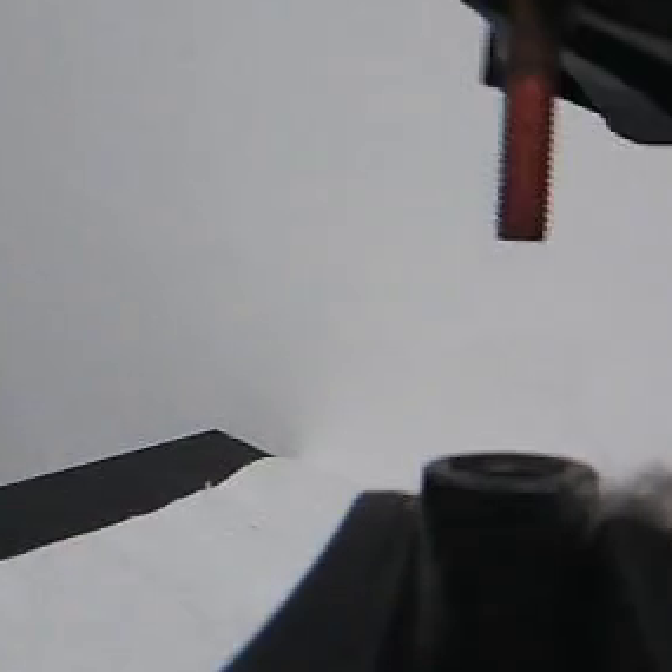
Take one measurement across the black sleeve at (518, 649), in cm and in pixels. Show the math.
Actual size ≈ 1.5 cm
Opposite edges: (425, 648), (588, 650)
Size in the image = √((588 − 425)² + (650 − 648)²) = 163 px
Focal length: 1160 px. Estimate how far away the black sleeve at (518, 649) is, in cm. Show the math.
Distance from the camera = focal length × actual size ÷ size in the image = 1160 × 1.5 ÷ 163 = 10.7 cm
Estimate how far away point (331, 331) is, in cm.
85.2
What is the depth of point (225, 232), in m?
0.885
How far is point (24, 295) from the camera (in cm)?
98.1
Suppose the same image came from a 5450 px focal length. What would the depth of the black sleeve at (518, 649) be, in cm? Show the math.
Distance from the camera = focal length × actual size ÷ size in the image = 5450 × 1.5 ÷ 163 = 50.2 cm
